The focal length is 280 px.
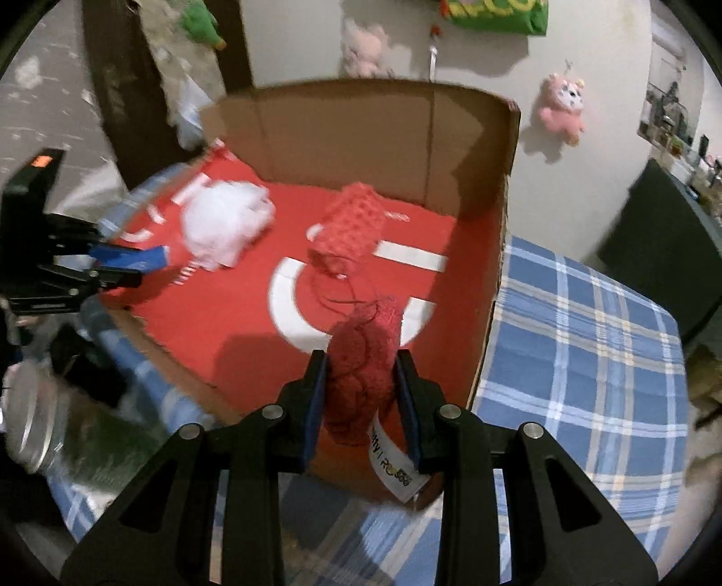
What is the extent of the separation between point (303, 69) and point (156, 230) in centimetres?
117.5

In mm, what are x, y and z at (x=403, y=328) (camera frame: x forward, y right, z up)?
(201, 33, -30)

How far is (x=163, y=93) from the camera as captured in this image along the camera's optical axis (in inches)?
28.01

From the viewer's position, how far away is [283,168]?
33.1 cm

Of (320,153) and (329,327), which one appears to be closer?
(329,327)

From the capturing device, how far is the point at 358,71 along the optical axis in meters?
0.811

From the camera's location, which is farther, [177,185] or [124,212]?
[124,212]

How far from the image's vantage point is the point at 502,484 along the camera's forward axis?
12.4 centimetres

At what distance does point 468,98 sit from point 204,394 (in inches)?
11.70

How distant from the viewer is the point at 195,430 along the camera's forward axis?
6.2 centimetres

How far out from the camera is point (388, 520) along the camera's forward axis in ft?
0.391

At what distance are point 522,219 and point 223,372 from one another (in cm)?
126.3

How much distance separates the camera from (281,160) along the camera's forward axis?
322mm

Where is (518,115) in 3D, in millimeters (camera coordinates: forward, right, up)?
(152, 118, 127)

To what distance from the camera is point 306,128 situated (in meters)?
0.273

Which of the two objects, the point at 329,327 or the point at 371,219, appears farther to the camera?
the point at 371,219

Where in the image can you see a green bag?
(501, 14)

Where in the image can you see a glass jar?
(35,424)

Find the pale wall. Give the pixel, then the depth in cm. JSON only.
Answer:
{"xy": [582, 189], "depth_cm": 80.0}

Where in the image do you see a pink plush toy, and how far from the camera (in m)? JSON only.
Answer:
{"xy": [562, 107], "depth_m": 0.574}

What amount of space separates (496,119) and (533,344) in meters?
0.188

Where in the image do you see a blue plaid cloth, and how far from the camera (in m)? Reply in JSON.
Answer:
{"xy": [582, 333], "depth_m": 0.182}
